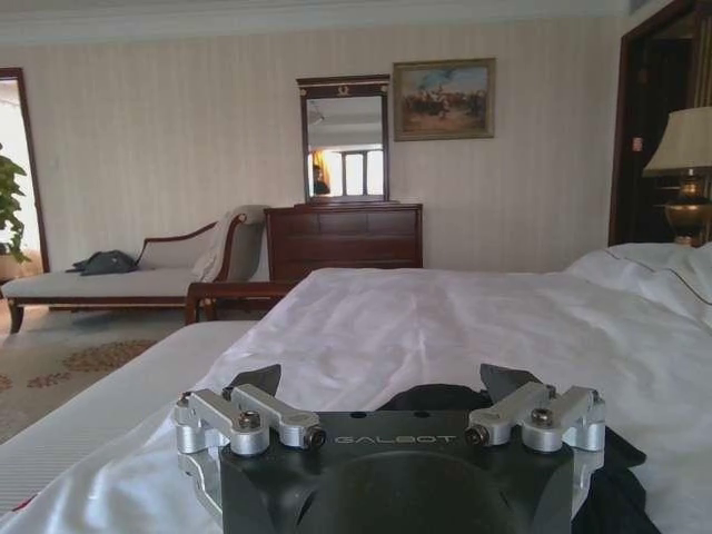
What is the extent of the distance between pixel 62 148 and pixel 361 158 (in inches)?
98.55

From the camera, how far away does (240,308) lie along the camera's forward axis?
12.160 feet

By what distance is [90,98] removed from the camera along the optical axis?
11.713 feet

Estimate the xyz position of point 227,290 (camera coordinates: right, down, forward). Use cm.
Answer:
(-52.6, 7.2, 177.5)

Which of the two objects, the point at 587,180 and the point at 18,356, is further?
the point at 587,180

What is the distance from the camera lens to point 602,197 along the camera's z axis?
11.308 ft

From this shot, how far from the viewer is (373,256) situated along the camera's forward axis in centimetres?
318.0

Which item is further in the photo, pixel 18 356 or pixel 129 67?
pixel 129 67

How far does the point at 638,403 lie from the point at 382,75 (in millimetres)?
3232

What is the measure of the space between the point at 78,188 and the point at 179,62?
1.36 meters

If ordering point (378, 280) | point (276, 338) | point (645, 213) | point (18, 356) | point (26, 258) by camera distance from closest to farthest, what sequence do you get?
point (276, 338) < point (378, 280) < point (18, 356) < point (645, 213) < point (26, 258)

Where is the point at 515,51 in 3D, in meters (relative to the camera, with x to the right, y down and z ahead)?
(1.203, -1.687, 3.325)

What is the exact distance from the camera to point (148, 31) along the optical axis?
11.345ft

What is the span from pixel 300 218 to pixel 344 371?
252.5cm

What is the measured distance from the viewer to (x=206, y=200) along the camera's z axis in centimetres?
364.3

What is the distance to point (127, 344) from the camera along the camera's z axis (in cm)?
285.4

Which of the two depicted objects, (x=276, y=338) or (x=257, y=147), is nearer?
(x=276, y=338)

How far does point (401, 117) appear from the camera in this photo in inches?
135.45

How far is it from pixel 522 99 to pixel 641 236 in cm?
137.6

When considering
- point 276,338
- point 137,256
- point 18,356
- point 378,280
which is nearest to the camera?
point 276,338

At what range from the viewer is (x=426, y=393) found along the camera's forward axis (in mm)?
551

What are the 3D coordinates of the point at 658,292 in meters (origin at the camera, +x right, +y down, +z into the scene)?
(0.791, 0.050, 1.149)

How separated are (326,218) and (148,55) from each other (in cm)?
201.3
